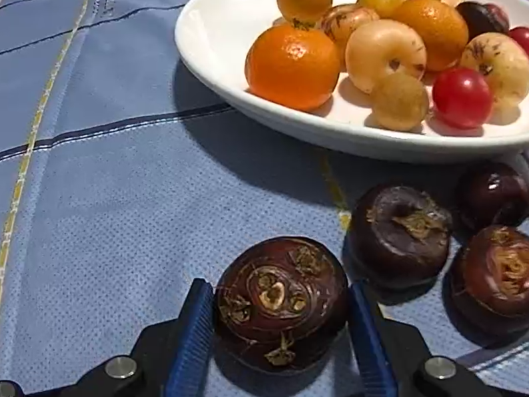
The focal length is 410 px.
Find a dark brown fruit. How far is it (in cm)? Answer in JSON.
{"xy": [279, 299], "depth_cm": 11.0}
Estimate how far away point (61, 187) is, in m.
0.188
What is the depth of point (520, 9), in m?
0.249
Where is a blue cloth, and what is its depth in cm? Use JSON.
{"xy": [57, 85], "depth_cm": 25.4}
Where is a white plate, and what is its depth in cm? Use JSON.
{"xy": [216, 31], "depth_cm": 24.0}
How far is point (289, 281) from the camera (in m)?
0.113
